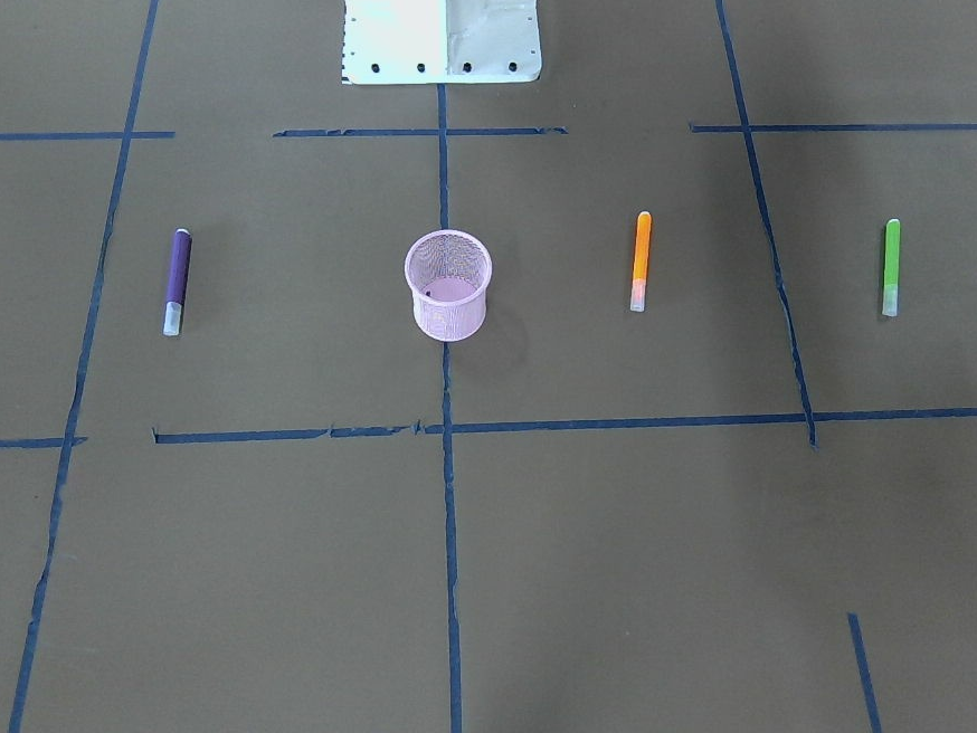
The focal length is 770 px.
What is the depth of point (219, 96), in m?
1.005
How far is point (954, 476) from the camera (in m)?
0.841
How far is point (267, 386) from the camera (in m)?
0.846
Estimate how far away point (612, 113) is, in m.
1.020
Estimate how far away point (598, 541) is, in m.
0.792
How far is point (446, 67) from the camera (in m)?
1.006
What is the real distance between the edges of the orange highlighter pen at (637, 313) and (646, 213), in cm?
13.2
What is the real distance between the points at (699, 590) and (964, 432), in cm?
35.7
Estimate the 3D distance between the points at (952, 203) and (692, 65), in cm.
38.2
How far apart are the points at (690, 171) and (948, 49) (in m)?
0.450
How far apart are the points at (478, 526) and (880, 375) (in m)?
0.489
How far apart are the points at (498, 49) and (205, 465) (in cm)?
64.8
